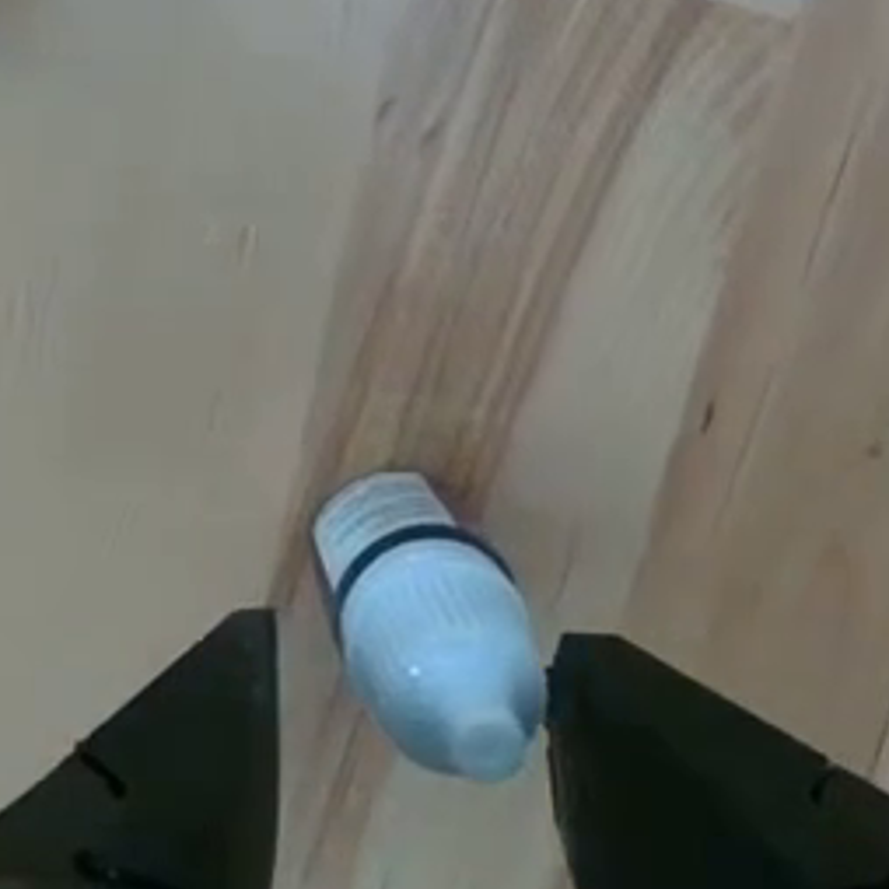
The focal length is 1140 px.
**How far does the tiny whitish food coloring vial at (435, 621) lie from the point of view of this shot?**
9.9 centimetres.

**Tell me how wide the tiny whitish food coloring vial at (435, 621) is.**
1.7 centimetres.

